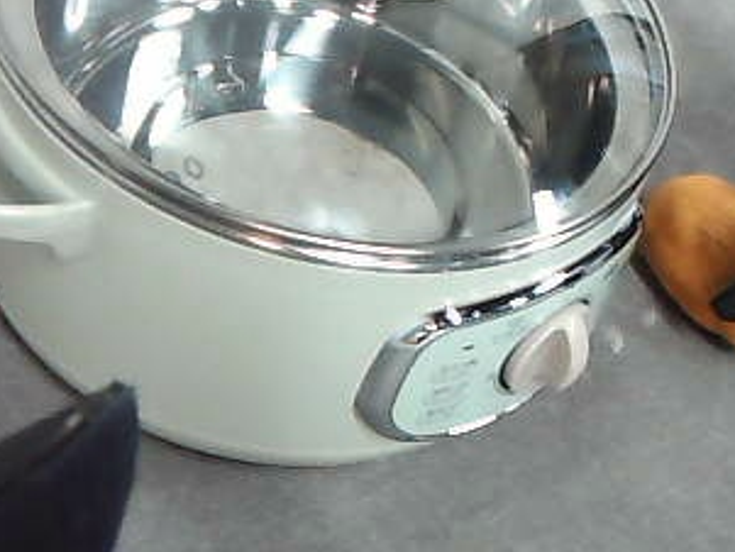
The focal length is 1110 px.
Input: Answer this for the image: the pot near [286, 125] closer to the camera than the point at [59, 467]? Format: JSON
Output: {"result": false}
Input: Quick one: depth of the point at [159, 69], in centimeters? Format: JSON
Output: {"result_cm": 45.8}
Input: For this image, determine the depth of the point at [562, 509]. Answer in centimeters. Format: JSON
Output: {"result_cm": 43.9}
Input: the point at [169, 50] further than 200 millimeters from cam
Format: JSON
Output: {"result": true}
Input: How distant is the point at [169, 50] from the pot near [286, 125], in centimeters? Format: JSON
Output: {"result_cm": 6.8}
